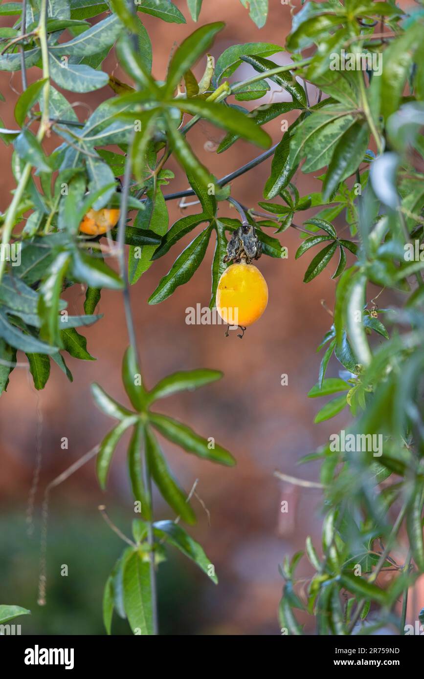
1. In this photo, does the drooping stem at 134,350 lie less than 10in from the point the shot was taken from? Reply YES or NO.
NO
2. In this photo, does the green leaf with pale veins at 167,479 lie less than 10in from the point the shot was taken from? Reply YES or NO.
NO
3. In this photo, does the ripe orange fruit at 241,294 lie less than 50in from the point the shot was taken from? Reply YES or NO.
YES
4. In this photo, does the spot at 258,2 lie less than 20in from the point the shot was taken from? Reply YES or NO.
NO
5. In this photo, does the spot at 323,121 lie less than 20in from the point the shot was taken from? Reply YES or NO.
NO
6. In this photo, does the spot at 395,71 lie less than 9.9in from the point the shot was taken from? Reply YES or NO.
NO
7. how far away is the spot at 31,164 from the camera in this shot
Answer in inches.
around 28.0in
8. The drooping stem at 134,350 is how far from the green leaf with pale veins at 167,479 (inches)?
around 3.4in
